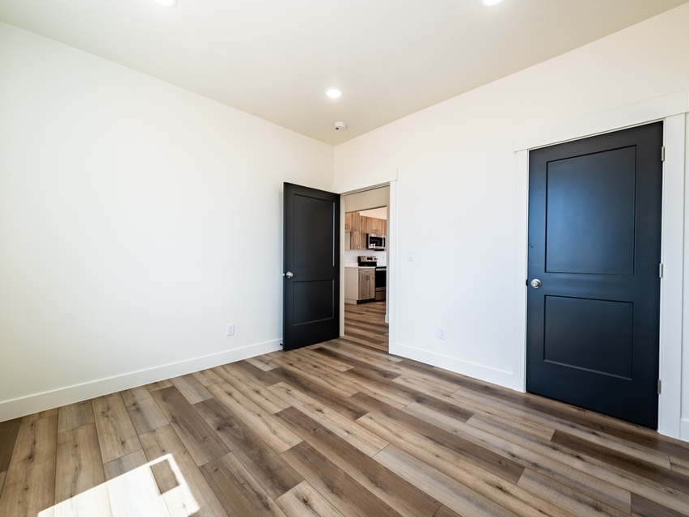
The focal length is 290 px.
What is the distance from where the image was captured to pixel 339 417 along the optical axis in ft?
6.78

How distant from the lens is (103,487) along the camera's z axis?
1462mm

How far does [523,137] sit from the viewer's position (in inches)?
95.2

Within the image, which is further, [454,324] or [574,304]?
[454,324]

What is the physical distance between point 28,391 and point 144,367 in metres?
0.70

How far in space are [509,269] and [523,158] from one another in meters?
0.96

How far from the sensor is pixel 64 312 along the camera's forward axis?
2278 millimetres

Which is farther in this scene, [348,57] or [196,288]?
[196,288]

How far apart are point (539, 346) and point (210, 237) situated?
327cm

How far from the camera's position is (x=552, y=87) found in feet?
7.56

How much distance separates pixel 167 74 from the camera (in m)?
2.64

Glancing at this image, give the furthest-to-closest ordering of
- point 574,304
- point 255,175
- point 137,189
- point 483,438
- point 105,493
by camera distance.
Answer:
point 255,175 > point 137,189 > point 574,304 > point 483,438 > point 105,493

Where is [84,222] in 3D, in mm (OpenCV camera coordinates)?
(-2085, -284, 2354)

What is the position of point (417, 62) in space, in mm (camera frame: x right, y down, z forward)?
(620, -1640, 2397)

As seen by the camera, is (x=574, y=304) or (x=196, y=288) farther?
(x=196, y=288)

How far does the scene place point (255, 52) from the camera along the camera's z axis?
2.31 m

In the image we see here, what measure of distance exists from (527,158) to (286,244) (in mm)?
2626

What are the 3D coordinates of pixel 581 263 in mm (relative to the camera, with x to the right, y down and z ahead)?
(1830, 39, 2165)

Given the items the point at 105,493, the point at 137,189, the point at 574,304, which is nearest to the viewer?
the point at 105,493

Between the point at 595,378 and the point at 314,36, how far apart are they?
3.30m

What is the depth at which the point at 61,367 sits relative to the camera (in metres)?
2.27

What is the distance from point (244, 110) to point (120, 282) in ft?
7.14

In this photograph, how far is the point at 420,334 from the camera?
3187 millimetres
